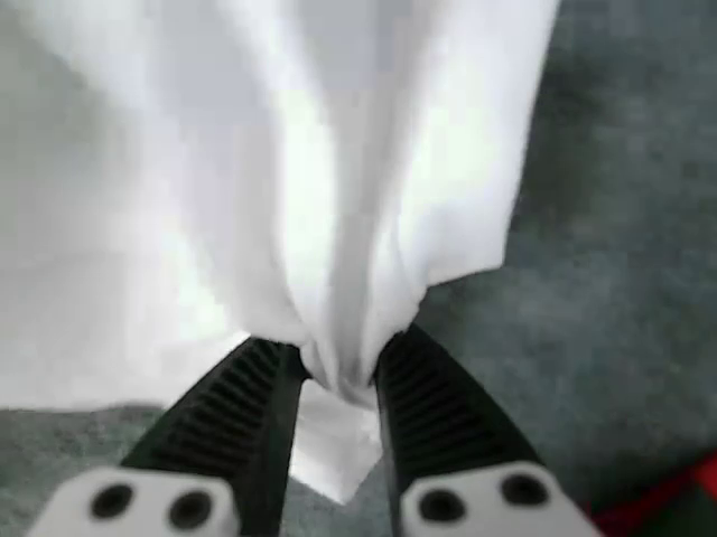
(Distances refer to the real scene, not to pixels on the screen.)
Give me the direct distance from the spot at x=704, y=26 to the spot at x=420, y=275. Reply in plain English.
About 3.6 inches apart.
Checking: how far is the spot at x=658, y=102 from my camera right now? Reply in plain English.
Looks like 5.1 inches.
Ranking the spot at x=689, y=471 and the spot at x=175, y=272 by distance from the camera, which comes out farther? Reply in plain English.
The spot at x=689, y=471.
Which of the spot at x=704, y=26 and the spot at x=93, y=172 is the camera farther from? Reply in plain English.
My answer is the spot at x=93, y=172.
